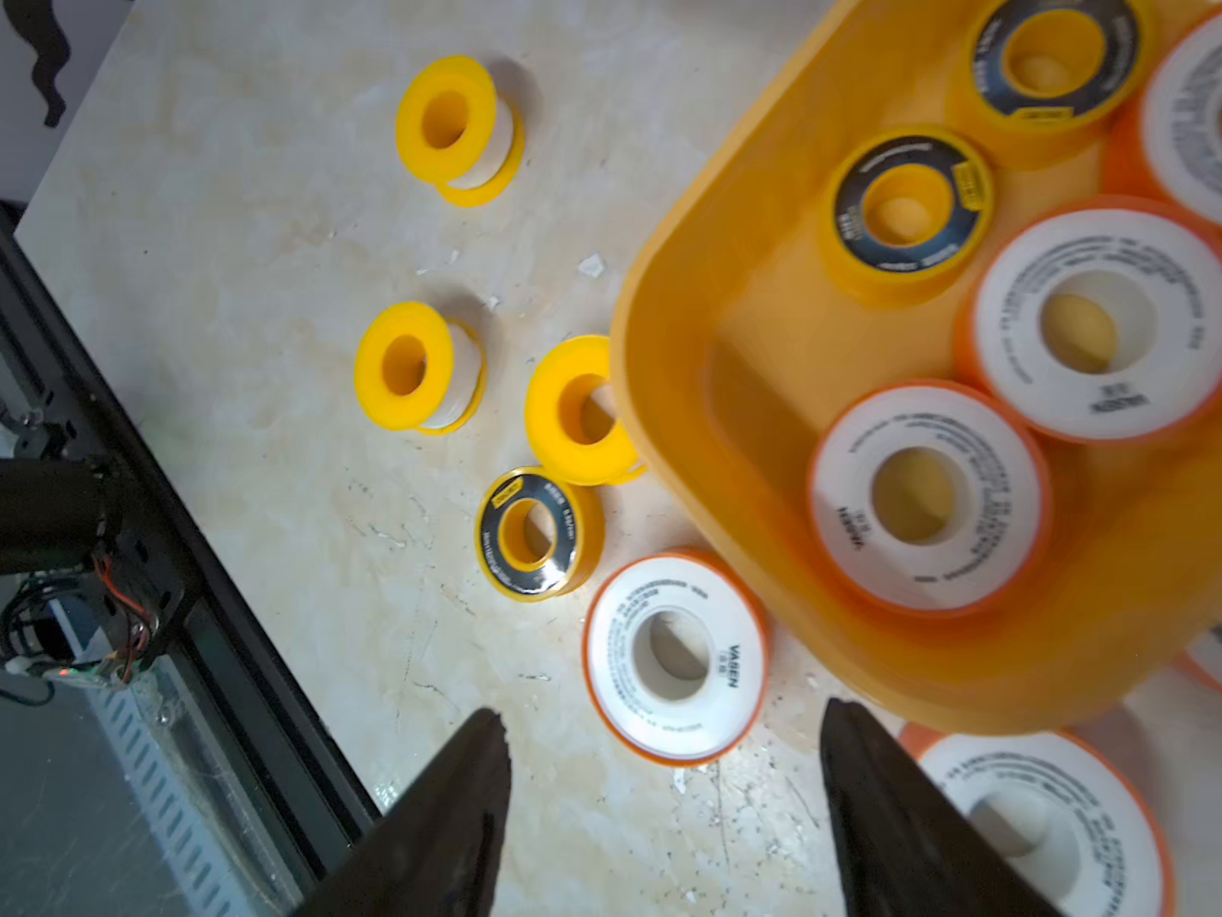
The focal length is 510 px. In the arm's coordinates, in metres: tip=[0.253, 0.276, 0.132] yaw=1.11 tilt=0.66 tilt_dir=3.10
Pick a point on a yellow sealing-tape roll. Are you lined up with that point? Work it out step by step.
Yellow sealing-tape roll: pixel (420, 374)
Going straight down, the gripper lands at: (751, 630)
Error right in the picture: about -0.167 m
Error up in the picture: about 0.104 m
Picture right, in the arm's axes = (cos(yaw), sin(yaw)) = (cos(1.11), sin(1.11)) = (0.445, 0.896)
Picture up, in the arm's axes = (-sin(yaw), cos(yaw)) = (-0.896, 0.445)
Move = error right * picture right + error up * picture up = -0.167 * (0.445, 0.896) + 0.104 * (-0.896, 0.445) = (-0.167, -0.103) m
Target = tip + move = (0.253, 0.276) + (-0.167, -0.103) = (0.086, 0.173) m
Distance to move = sqrt((-0.167)^2 + (-0.103)^2) = 0.196 m
Lined up (within 0.02 m)? 0.196 >= 0.02, so no
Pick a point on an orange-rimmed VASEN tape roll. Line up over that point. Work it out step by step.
Orange-rimmed VASEN tape roll: pixel (1103, 332)
Going straight down, the gripper lands at: (751, 630)
Error right in the picture: about 0.115 m
Error up in the picture: about 0.094 m
Picture right, in the arm's axes = (cos(yaw), sin(yaw)) = (cos(1.11), sin(1.11)) = (0.445, 0.896)
Picture up, in the arm's axes = (-sin(yaw), cos(yaw)) = (-0.896, 0.445)
Move = error right * picture right + error up * picture up = 0.115 * (0.445, 0.896) + 0.094 * (-0.896, 0.445) = (-0.033, 0.145) m
Target = tip + move = (0.253, 0.276) + (-0.033, 0.145) = (0.220, 0.421) m
Distance to move = sqrt((-0.033)^2 + 0.145^2) = 0.149 m
Lined up already (within 0.02 m)? 0.149 >= 0.02, so no
